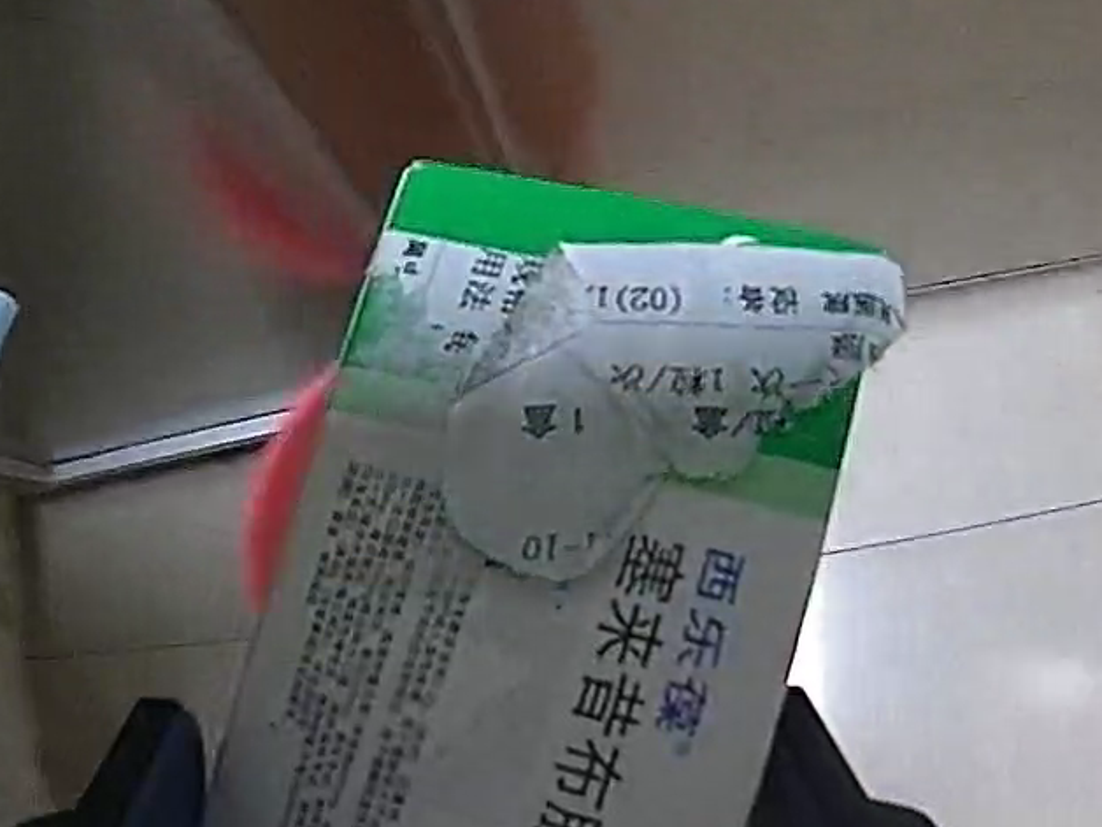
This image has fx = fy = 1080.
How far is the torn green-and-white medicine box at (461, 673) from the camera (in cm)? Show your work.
Actual size ≈ 4.9 cm
Opposite edges: (261, 611), (762, 768)
Apparent size = sqrt((762 - 261)^2 + (768 - 611)^2) = 525 px
Depth = focal length * actual size / apparent size = 1080 * 4.9 / 525 = 10.1 cm
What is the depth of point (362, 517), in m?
0.101
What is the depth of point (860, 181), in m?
0.433
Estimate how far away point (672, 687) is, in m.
0.090
